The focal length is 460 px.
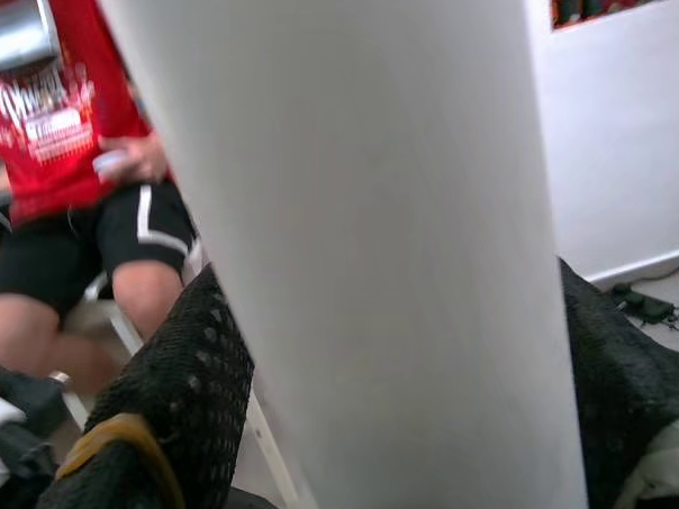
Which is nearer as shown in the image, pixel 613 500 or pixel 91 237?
pixel 613 500

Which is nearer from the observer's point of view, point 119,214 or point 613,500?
point 613,500

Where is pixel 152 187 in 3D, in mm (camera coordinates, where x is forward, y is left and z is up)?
(965, 400, 144)

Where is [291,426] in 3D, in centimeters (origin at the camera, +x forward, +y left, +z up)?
(6.5, 0.7, -2.4)

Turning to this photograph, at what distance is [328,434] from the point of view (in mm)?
62

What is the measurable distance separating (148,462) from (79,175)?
3.444 feet

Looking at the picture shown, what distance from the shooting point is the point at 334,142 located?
53mm

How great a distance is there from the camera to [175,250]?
912mm

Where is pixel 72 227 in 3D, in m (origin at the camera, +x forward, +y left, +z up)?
(0.964, 0.572, 0.058)

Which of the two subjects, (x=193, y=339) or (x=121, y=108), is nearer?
(x=193, y=339)

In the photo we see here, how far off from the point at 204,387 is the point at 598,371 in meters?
0.055

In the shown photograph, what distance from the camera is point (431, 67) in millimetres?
50

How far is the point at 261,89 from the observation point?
5.2cm

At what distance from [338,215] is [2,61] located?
3.592ft

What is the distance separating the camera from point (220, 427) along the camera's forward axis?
6.6 cm

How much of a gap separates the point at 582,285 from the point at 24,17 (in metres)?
1.103

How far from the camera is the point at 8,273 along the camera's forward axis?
89.9cm

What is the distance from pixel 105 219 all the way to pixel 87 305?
0.185 meters

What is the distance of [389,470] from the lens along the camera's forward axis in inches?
2.38

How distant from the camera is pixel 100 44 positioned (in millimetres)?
893
